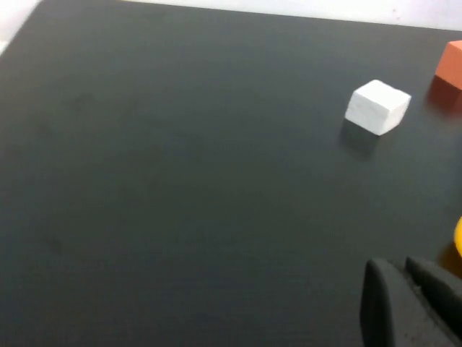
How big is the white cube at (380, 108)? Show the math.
Real span: about 4.8 cm
Endpoints: (352, 94), (401, 119)
Span in the image = sqrt((401 - 352)^2 + (119 - 94)^2) = 55 px
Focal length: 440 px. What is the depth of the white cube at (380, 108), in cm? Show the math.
Distance from the camera = focal length * real span / span in the image = 440 * 4.8 / 55 = 38.4 cm
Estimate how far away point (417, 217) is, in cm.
29.3
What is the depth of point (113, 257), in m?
0.24
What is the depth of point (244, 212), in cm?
27.8
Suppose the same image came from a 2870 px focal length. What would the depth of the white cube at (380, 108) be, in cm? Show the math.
Distance from the camera = focal length * real span / span in the image = 2870 * 4.8 / 55 = 250.5 cm
